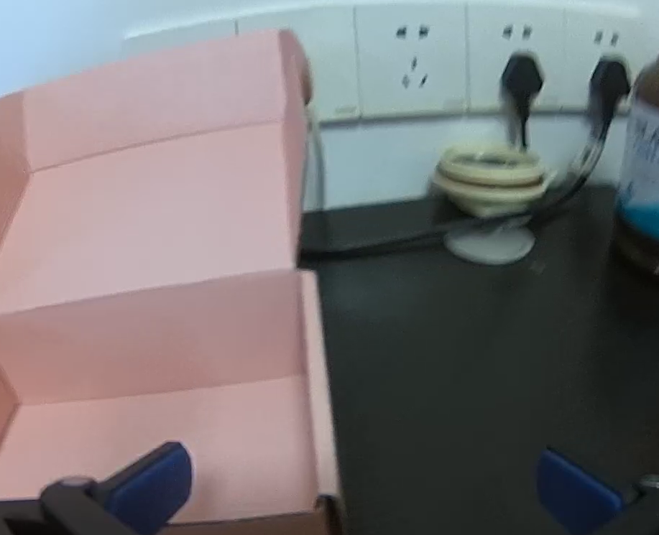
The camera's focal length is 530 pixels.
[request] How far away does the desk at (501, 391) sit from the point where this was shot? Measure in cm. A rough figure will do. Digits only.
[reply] 23
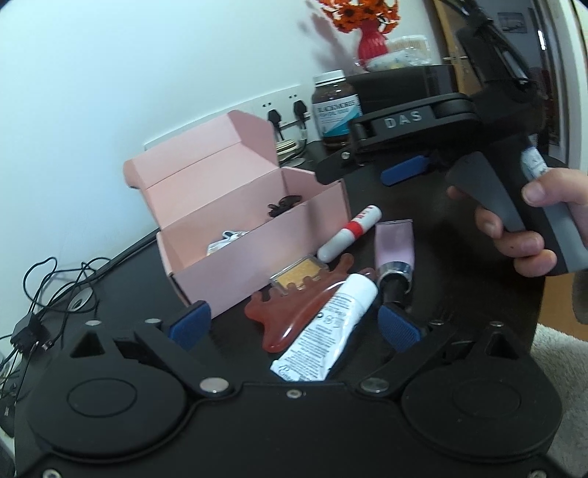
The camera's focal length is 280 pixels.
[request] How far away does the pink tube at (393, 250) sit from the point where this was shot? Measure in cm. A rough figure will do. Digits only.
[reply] 21
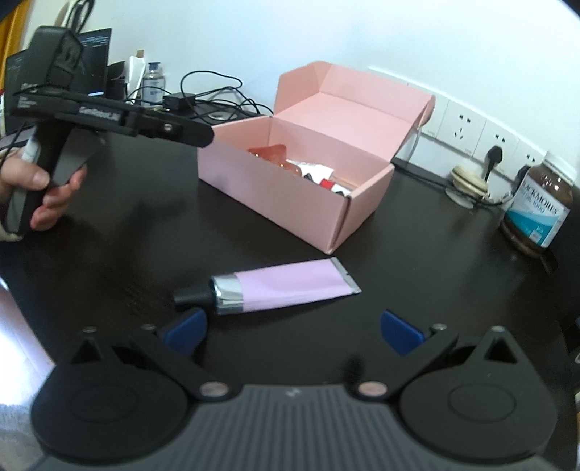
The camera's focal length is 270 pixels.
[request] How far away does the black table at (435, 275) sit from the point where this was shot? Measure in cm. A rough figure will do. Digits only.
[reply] 23
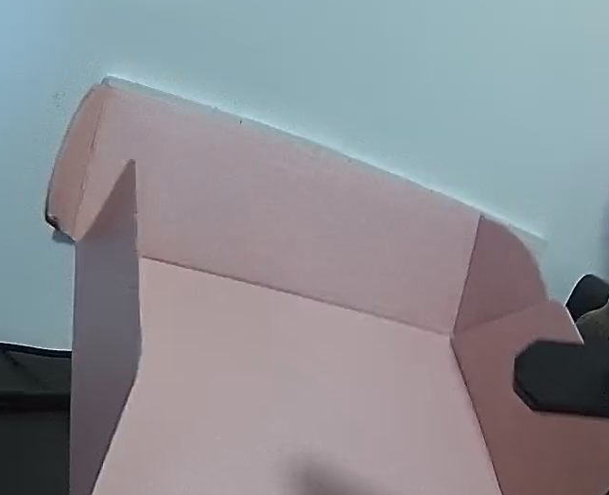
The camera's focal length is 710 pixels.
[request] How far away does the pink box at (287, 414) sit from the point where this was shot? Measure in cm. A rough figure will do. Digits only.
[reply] 22
